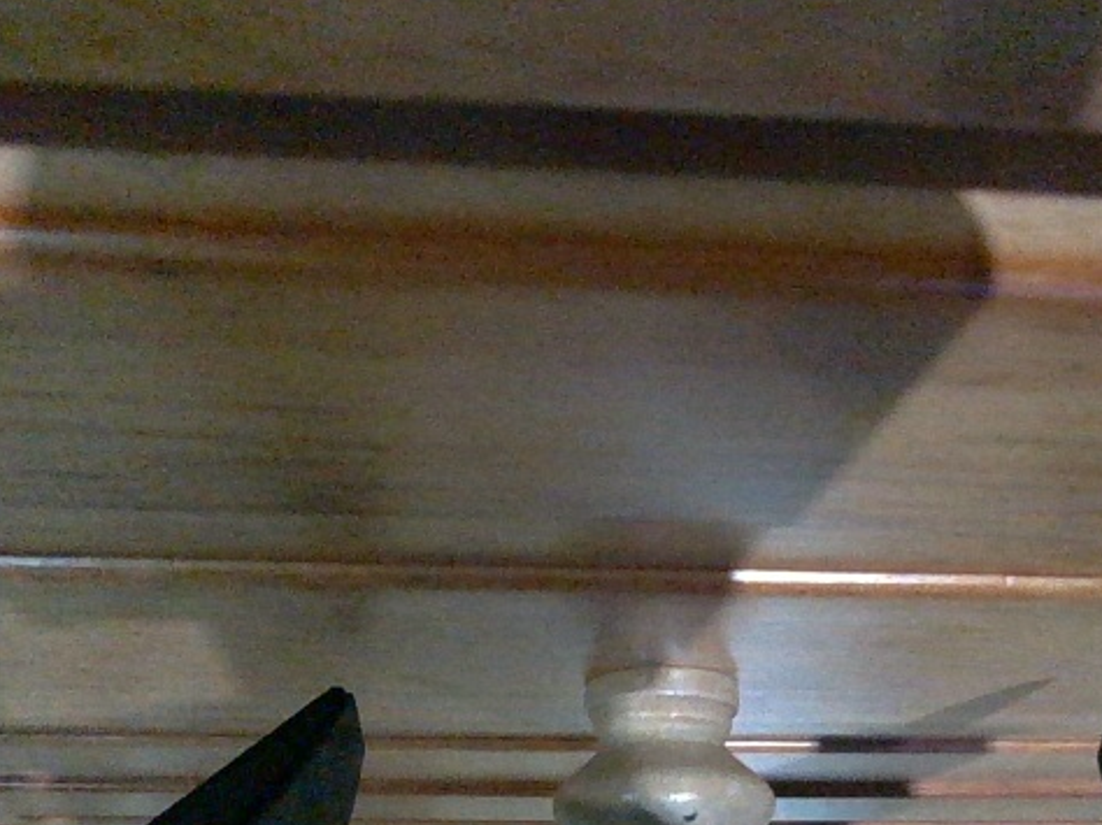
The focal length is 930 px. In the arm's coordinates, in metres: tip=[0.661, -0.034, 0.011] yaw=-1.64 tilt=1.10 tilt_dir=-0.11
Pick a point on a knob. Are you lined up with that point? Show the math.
Knob: pixel (666, 772)
Spot straight below the gripper: (726, 731)
Gap right in the picture ≈ -0.008 m
Gap up in the picture ≈ -0.007 m
Picture right, in the arm's axes = (cos(yaw), sin(yaw)) = (cos(-1.64), sin(-1.64)) = (-0.069, -0.998)
Picture up, in the arm's axes = (-sin(yaw), cos(yaw)) = (0.998, -0.069)
Move = gap right * picture right + gap up * picture up = -0.008 * (-0.069, -0.998) + (-0.007) * (0.998, -0.069) = (-0.006, 0.008) m
New position = tip + move = (0.661, -0.034) + (-0.006, 0.008) = (0.655, -0.026) m
Distance to move = sqrt((-0.006)^2 + 0.008^2) = 0.010 m
Lined up (within 0.02 m)? 0.010 < 0.02, so yes
